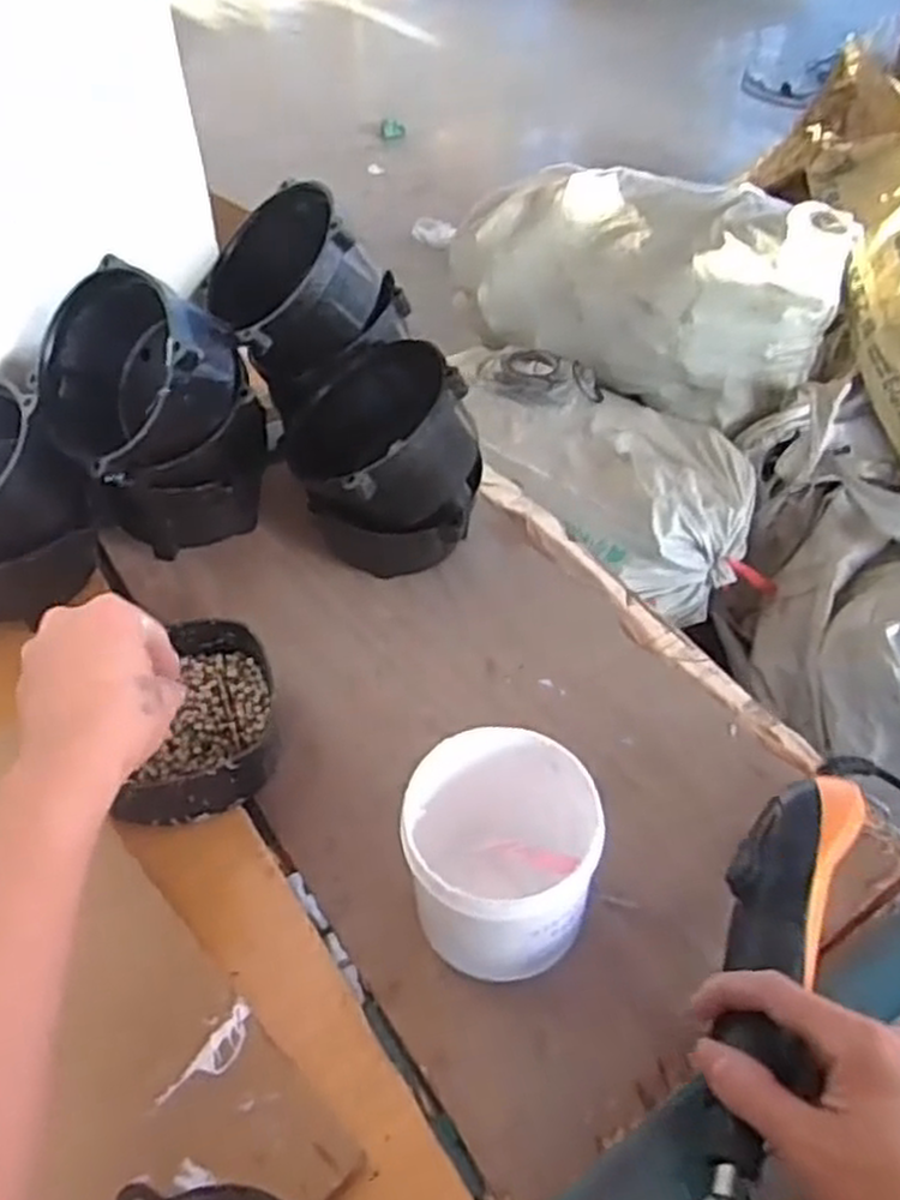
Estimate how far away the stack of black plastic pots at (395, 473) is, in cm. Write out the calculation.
Edge pixels: (386, 343), (386, 579)
True span ≈ 16.9 cm
Span in the image = 579 − 343 = 236 px
Focal length ≈ 920 px
Distance = focal length × true span ÷ span in the image = 920 × 16.9 ÷ 236 = 65.9 cm
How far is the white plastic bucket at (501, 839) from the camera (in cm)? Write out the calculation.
Edge pixels: (501, 727), (501, 982)
True span ≈ 13.0 cm
Span in the image = 982 − 727 = 255 px
Distance = focal length × true span ÷ span in the image = 920 × 13.0 ÷ 255 = 46.9 cm
